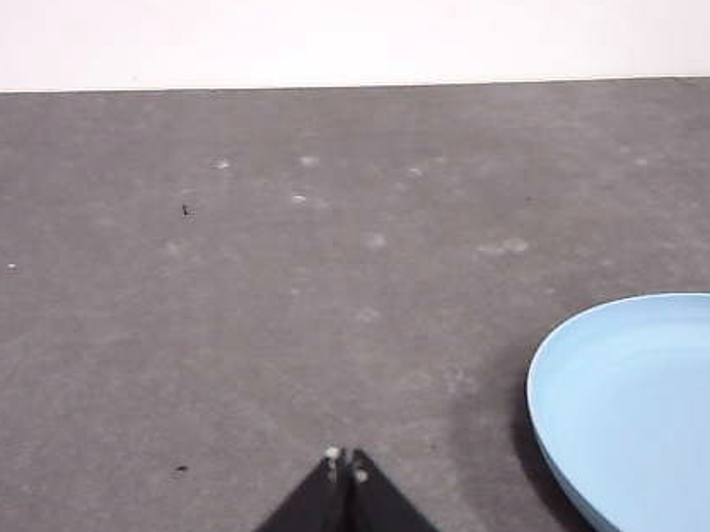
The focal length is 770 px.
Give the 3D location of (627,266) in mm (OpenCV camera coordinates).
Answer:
(163, 1, 468)

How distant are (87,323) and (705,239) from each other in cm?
38.0

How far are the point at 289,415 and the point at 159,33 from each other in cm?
52.0

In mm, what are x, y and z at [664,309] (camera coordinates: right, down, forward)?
(150, 21, 377)

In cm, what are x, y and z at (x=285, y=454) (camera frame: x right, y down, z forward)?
(-2.8, 7.6, 30.9)

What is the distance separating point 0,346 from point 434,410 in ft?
0.68

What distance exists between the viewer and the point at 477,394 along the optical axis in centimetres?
35.0

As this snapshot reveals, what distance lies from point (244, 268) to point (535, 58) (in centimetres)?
50.3

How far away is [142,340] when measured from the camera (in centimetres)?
37.8

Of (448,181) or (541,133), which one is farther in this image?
(541,133)

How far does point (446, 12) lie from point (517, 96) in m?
0.11

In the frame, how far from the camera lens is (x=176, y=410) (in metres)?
0.33

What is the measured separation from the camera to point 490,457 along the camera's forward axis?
312 millimetres

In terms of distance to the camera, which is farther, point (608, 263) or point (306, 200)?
point (306, 200)

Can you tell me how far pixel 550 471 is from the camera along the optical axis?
306 millimetres

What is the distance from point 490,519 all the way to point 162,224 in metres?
0.30

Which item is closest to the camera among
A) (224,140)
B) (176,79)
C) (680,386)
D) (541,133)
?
(680,386)

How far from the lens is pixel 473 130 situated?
68.2 centimetres

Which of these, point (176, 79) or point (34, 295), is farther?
point (176, 79)

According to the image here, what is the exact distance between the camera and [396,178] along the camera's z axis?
0.58m

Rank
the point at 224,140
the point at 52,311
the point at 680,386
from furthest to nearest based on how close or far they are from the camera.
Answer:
the point at 224,140
the point at 52,311
the point at 680,386

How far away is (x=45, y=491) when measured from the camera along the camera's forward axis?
28.5 centimetres

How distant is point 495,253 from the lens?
476 millimetres
